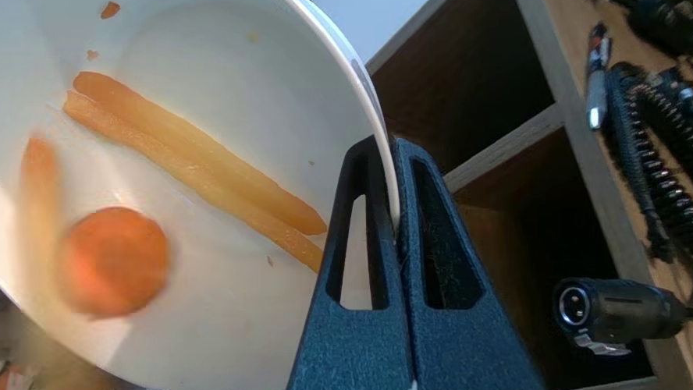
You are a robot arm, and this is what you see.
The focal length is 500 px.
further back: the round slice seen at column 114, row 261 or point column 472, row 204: point column 472, row 204
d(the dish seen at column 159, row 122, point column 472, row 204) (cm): 34.8
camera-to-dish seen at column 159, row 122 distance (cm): 14.5
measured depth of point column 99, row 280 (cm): 15.0
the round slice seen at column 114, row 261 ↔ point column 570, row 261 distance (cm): 42.7
